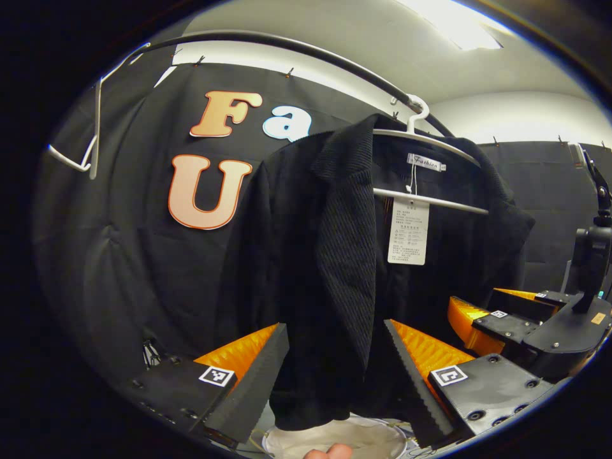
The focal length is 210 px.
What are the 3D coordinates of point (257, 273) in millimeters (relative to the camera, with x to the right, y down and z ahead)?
(-59, 60, 236)

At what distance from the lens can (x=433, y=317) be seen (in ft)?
0.76

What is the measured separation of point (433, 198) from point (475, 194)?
2.93 inches

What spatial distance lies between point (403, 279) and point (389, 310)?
0.169 ft

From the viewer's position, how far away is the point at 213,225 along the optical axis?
27.29 inches

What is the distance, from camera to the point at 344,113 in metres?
0.88

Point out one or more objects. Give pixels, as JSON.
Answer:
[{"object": "bright ceiling light panel", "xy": [451, 22]}]

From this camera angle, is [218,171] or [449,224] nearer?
[449,224]

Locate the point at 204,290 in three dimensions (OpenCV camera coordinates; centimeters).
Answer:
(-40.8, 26.6, 70.6)

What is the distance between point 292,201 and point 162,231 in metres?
0.67

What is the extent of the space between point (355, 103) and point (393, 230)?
1.05 m

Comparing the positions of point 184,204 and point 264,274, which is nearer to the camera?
point 264,274

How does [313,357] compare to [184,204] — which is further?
[184,204]

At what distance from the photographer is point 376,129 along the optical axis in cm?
23.4

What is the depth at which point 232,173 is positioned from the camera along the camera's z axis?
0.71 m

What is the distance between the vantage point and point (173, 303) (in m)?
0.67

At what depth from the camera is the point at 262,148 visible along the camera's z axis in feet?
2.46

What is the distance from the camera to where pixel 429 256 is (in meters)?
0.23
